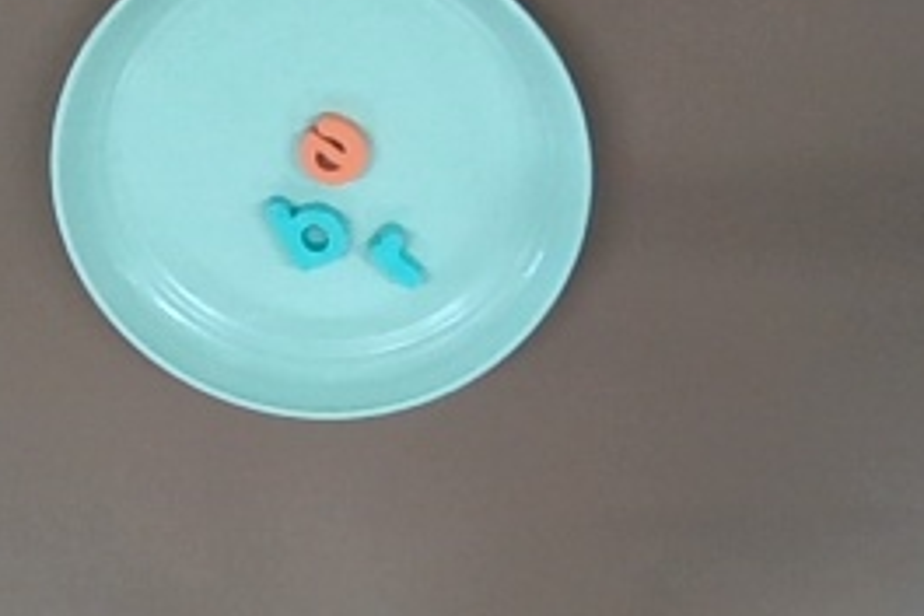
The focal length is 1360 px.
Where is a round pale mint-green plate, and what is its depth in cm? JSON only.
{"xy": [278, 26], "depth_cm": 49.2}
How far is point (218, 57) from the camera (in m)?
0.50
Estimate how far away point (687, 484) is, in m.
0.59
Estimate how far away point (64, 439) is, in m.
0.59
